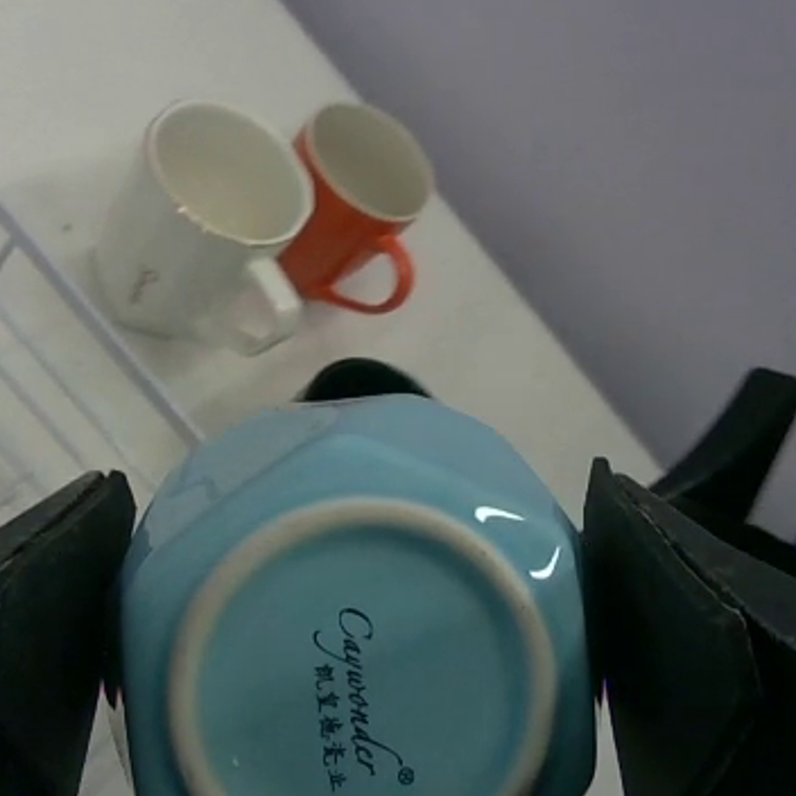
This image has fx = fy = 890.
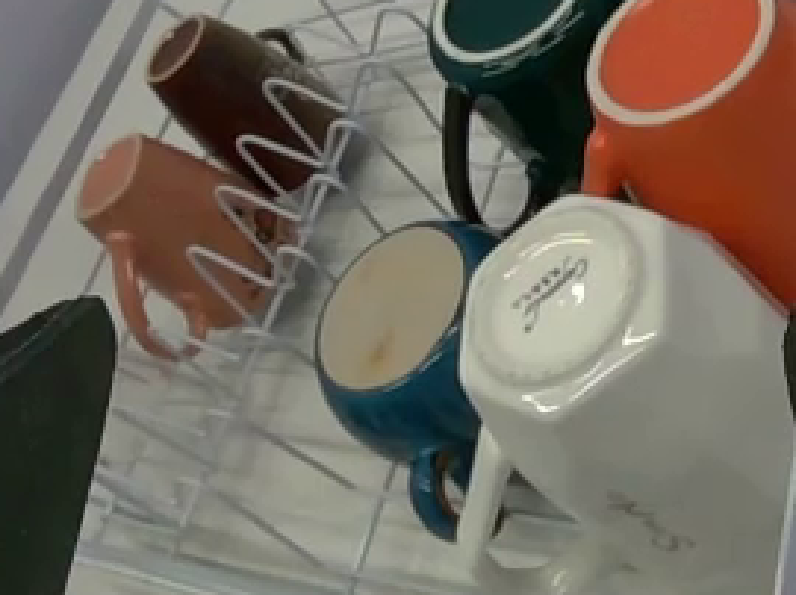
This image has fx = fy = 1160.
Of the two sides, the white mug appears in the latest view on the right.
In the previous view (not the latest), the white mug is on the left.
